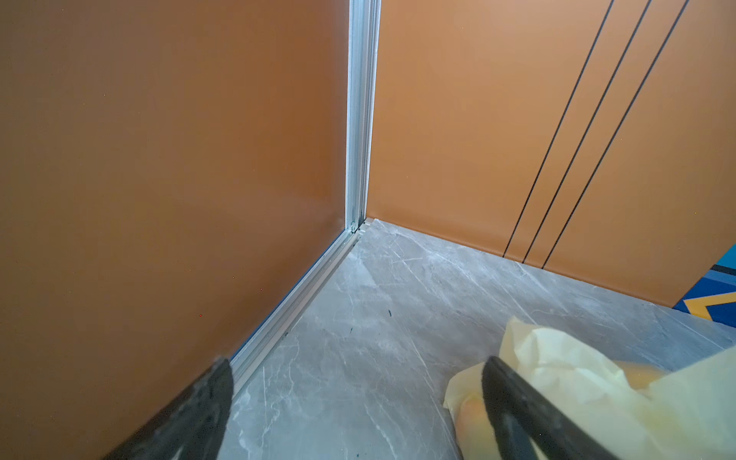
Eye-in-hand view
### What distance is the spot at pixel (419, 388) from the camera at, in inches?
About 12.3 in.

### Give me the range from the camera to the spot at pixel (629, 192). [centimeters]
About 41.4 cm.

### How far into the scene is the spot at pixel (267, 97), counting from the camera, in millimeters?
About 313 mm.

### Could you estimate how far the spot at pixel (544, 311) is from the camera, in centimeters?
About 41.7 cm.

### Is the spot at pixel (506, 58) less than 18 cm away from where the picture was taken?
Nope.

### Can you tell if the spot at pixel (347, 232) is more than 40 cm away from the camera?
Yep.

